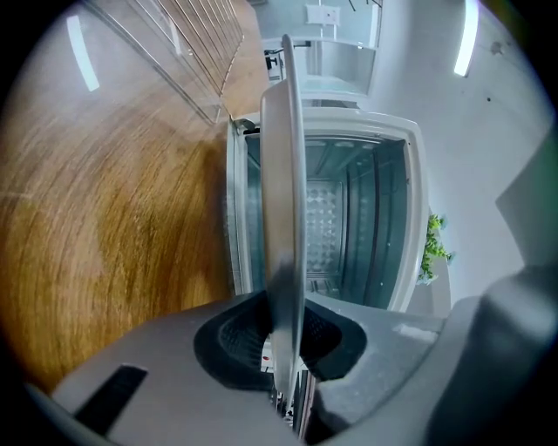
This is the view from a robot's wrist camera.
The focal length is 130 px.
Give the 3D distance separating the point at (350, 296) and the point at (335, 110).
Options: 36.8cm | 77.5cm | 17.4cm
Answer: 36.8cm
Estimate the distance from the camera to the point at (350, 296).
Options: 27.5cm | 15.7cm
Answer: 27.5cm
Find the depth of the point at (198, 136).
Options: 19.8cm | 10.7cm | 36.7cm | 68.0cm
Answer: 10.7cm
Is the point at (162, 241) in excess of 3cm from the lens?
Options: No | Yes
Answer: Yes
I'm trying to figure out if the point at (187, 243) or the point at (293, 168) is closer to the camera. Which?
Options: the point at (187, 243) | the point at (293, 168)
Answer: the point at (293, 168)
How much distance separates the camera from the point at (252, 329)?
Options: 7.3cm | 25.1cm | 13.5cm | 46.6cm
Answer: 7.3cm
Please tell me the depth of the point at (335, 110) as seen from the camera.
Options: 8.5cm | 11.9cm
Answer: 11.9cm
